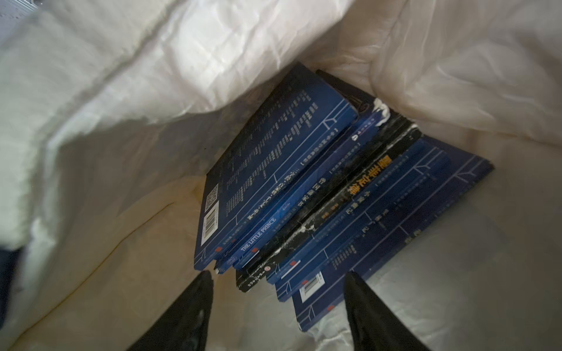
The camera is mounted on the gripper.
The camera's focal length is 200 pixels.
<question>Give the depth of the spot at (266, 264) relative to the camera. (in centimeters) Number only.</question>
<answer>17.9</answer>
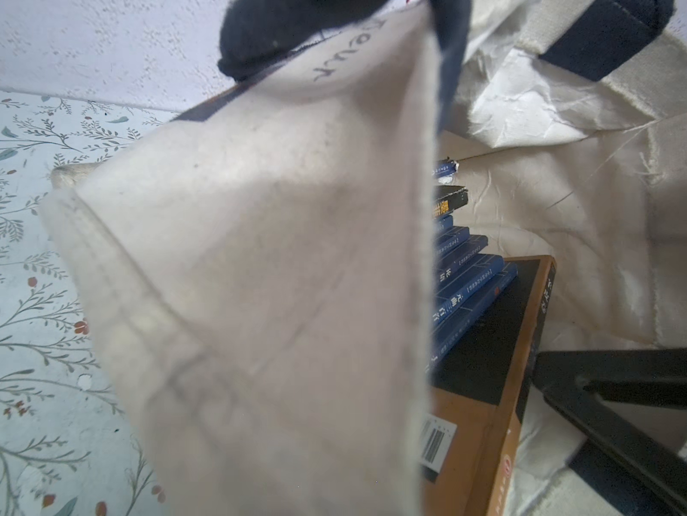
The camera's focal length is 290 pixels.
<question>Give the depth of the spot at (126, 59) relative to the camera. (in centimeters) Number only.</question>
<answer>37.5</answer>
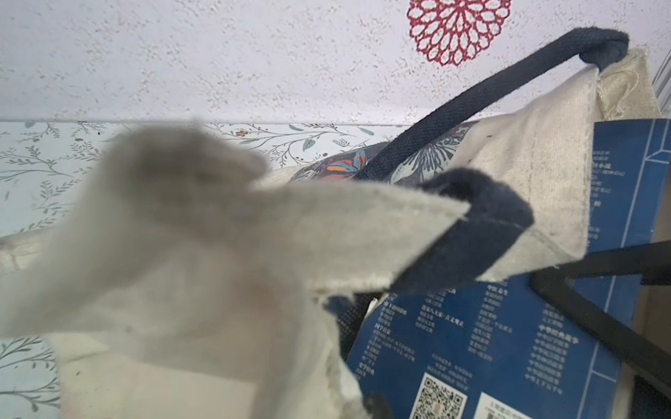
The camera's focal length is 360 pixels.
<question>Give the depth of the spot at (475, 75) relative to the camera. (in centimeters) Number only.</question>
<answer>58.6</answer>
